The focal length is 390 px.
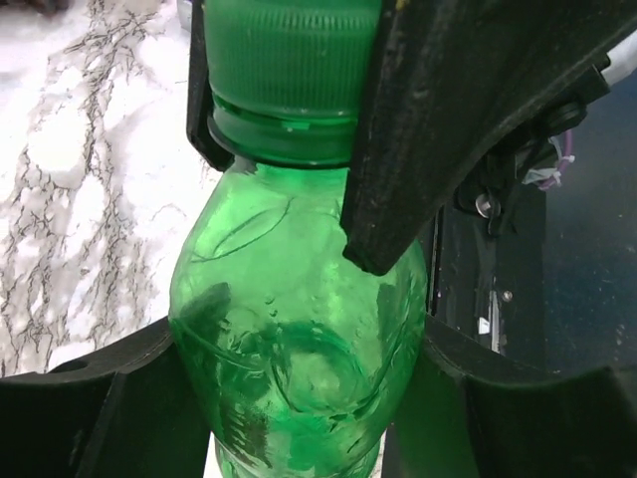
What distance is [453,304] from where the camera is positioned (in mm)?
387

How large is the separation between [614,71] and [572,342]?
26.1 cm

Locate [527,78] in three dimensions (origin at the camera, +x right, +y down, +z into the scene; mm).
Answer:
(31, -25, 59)

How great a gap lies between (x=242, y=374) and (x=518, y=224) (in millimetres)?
423

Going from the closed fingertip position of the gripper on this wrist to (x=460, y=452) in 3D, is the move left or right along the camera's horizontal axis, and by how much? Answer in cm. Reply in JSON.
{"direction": "right", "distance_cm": 3.0}

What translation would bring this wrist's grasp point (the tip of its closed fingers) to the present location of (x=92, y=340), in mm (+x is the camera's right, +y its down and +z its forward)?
(-171, 56, 151)

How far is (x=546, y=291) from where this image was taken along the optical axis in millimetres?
414

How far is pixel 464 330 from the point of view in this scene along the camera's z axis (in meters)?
0.38

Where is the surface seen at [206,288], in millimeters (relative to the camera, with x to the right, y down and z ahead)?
(-23, 9, 78)

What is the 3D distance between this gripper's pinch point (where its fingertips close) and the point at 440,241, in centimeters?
28.9

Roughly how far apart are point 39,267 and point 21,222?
1.61 inches

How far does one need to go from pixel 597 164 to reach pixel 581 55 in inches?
21.01

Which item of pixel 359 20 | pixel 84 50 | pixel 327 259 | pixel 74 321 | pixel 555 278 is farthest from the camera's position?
pixel 555 278

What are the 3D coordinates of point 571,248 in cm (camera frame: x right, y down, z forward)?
(28.6, 0.5, 44.0)

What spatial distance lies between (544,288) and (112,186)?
43.9cm

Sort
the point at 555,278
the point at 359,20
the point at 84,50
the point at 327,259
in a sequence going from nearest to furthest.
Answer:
1. the point at 359,20
2. the point at 327,259
3. the point at 84,50
4. the point at 555,278

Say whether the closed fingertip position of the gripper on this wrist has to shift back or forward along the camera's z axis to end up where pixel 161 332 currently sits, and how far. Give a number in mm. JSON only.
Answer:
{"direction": "back", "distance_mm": 53}

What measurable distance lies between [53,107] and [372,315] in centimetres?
39.0

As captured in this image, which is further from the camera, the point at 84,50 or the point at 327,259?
the point at 84,50

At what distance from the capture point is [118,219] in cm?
33.0

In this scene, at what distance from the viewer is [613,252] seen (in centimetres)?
45.4

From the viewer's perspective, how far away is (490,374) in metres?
0.07

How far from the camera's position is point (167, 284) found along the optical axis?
12.80 inches

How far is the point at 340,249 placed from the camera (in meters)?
0.07

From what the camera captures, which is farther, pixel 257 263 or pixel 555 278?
pixel 555 278

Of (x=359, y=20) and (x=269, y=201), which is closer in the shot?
(x=359, y=20)

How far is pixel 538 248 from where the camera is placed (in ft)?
1.40
